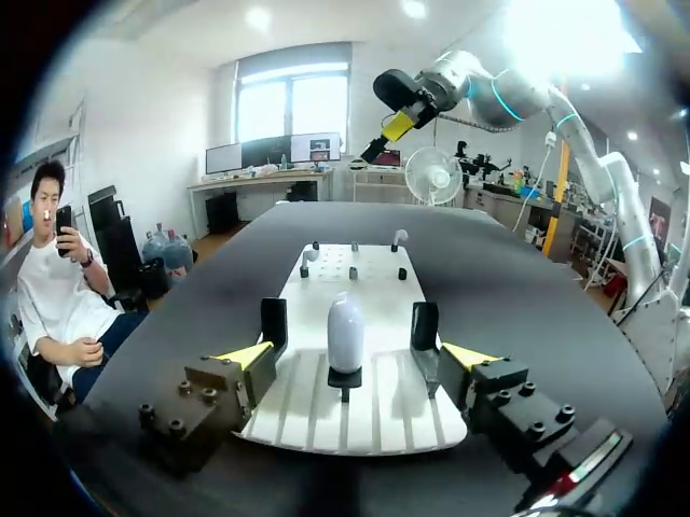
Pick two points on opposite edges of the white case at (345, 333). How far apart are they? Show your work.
Actual size: about 2.1 cm
Opposite edges: (327, 333), (363, 333)
Size in the image = 363 - 327 = 36 px
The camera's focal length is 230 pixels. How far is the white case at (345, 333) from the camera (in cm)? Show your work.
Distance = focal length * actual size / size in the image = 230 * 2.1 / 36 = 13.4 cm
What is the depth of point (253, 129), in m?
2.48
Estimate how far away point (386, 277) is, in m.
0.28
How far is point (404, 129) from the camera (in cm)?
23.8
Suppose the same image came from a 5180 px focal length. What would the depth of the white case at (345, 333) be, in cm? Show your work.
Distance = focal length * actual size / size in the image = 5180 * 2.1 / 36 = 302.2 cm
